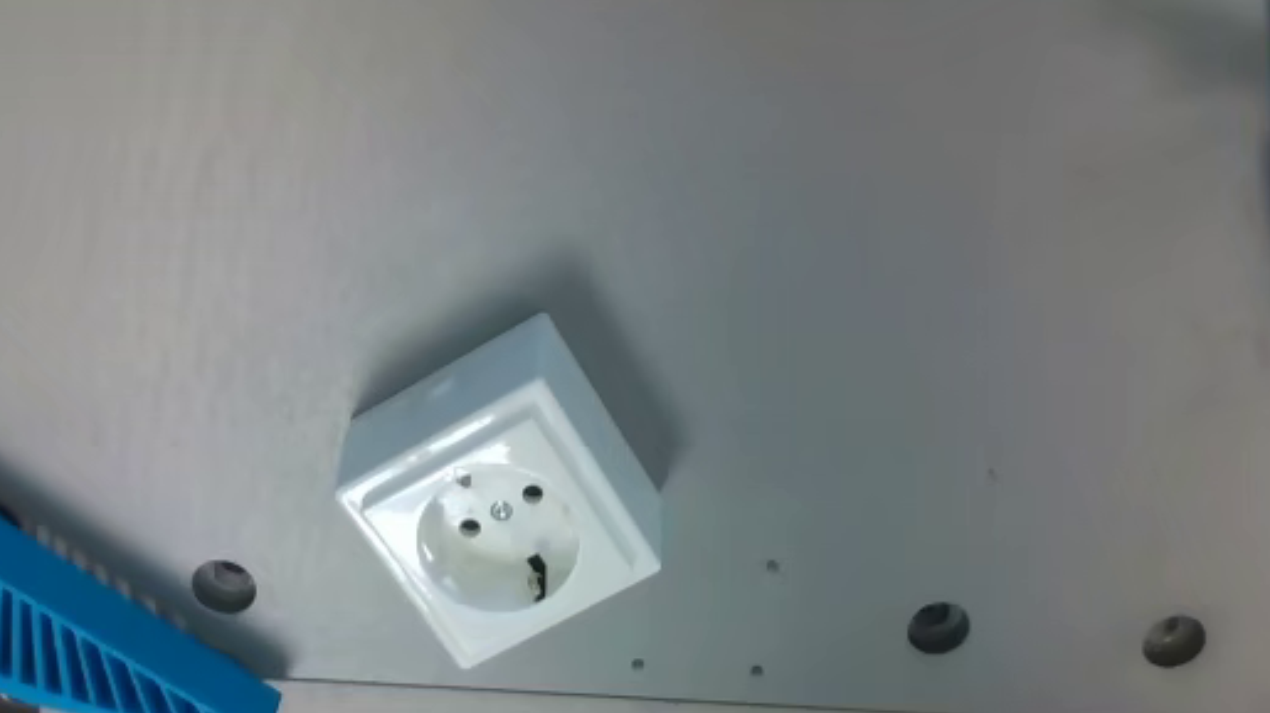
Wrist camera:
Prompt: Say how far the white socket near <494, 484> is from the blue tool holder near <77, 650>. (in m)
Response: 0.128 meters

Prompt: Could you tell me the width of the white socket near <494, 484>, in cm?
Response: 7.0 centimeters

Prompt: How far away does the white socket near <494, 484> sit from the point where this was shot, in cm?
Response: 37.9 centimeters

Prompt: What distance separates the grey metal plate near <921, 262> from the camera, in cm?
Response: 38.8 centimeters

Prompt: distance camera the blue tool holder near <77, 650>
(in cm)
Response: 41.0 centimeters

